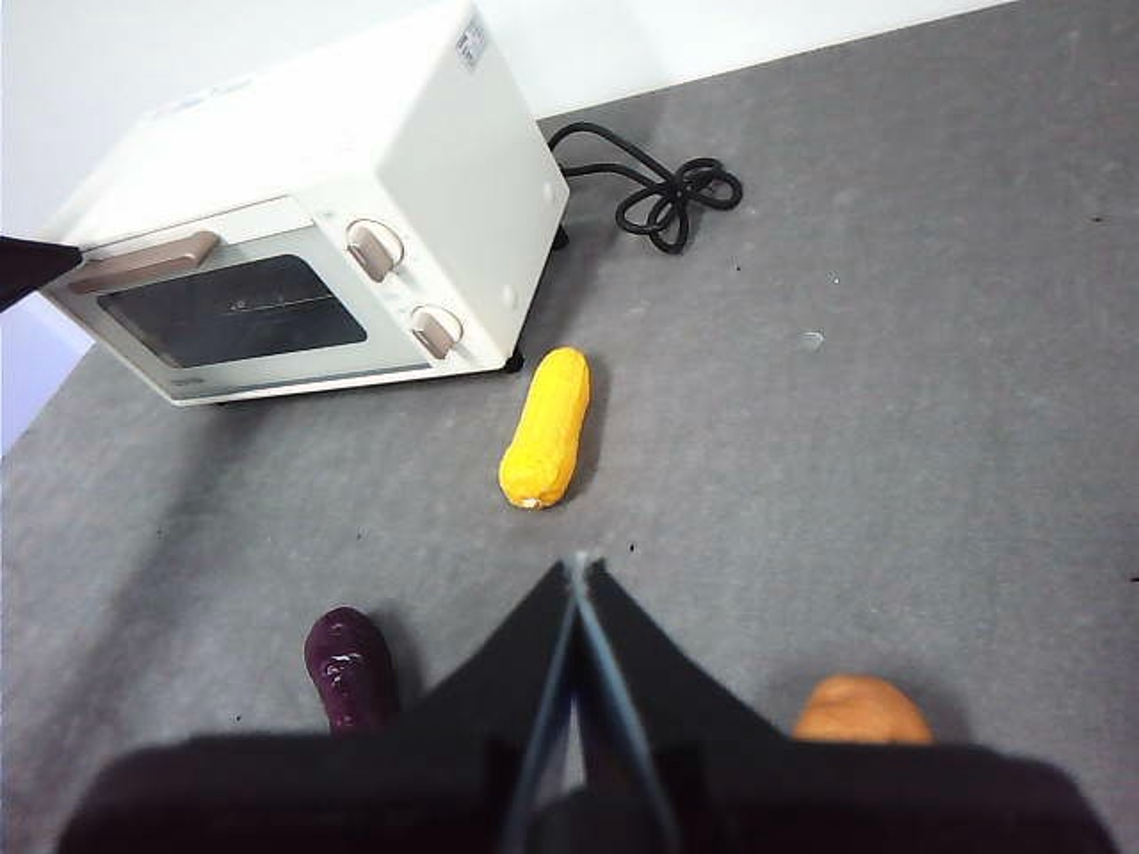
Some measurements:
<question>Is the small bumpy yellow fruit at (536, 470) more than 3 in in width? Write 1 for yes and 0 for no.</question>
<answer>0</answer>
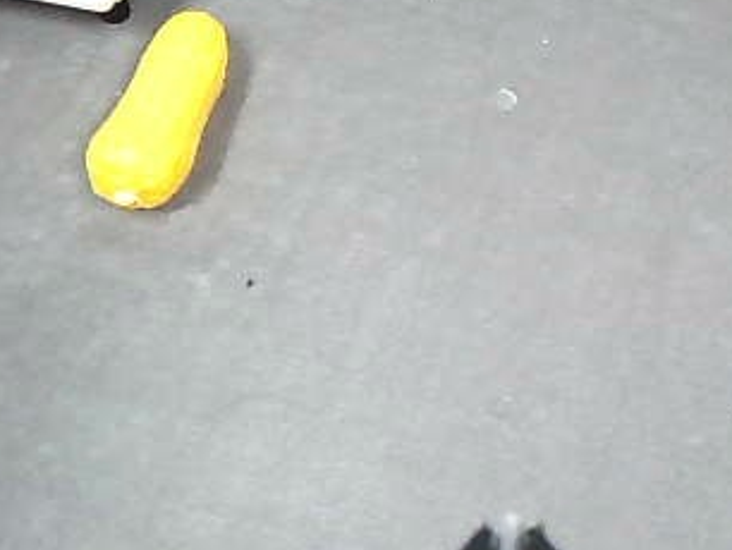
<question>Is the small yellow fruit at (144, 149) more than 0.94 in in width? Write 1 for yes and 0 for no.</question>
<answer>1</answer>
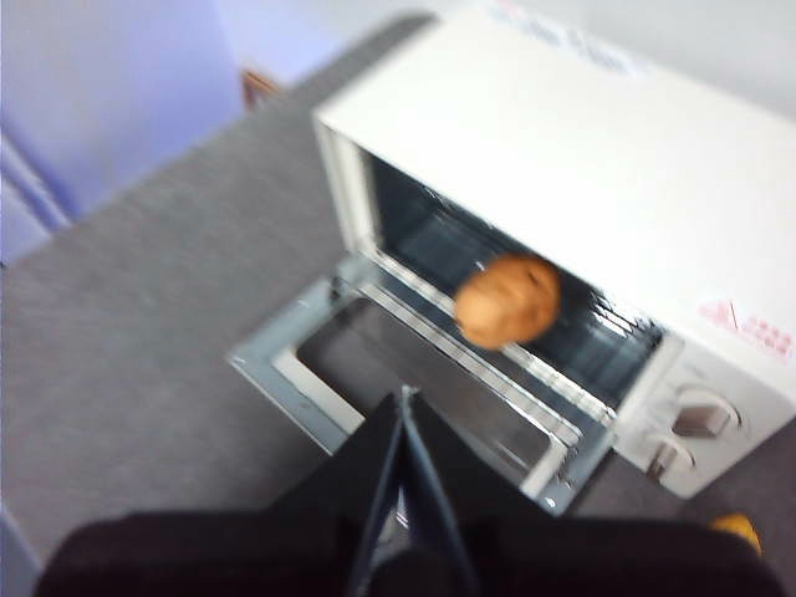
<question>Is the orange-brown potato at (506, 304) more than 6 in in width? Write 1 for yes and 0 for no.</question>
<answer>0</answer>
